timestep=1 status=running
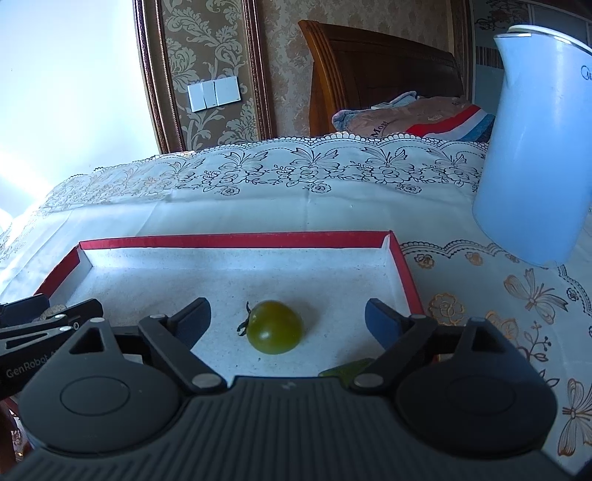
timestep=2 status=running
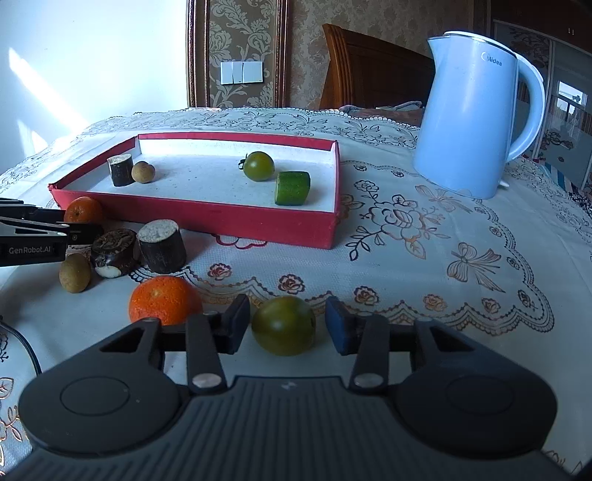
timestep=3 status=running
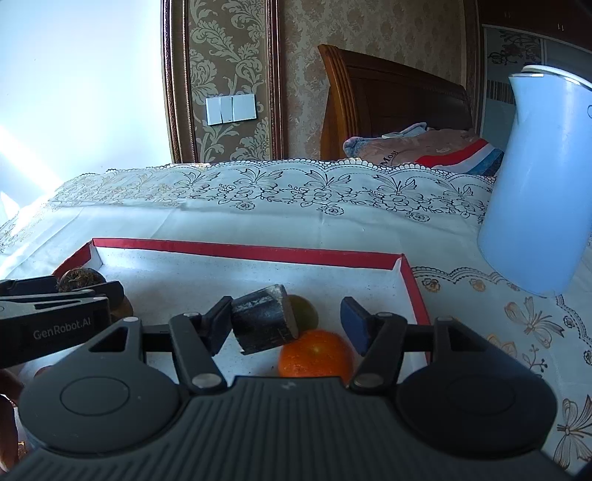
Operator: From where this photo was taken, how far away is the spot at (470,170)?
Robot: 109.8 cm
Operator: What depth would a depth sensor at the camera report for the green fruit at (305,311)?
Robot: 17.3 cm
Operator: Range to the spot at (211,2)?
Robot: 60.2 cm
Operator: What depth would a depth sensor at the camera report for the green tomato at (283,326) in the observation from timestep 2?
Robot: 12.7 cm
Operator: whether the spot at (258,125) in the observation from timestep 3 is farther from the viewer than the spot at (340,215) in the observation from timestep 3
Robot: yes
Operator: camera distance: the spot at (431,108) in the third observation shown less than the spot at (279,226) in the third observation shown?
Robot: no
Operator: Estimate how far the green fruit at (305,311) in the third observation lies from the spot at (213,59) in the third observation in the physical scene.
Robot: 82.9 cm
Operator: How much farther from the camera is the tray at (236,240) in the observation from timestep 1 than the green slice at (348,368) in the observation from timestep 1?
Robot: 10.0 cm
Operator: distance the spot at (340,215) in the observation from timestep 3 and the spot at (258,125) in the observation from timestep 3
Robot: 68.2 cm
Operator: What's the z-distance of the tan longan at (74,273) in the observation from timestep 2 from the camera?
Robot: 15.3 cm
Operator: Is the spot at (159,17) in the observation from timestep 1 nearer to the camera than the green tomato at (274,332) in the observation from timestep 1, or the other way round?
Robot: the green tomato at (274,332) in the observation from timestep 1
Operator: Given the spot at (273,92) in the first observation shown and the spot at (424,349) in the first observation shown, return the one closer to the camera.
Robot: the spot at (424,349) in the first observation shown
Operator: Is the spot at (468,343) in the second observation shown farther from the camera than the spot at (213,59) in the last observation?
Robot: no
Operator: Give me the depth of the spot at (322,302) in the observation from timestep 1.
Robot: 19.4 cm
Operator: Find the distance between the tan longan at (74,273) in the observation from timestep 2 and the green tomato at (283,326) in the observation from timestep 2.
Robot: 15.6 cm
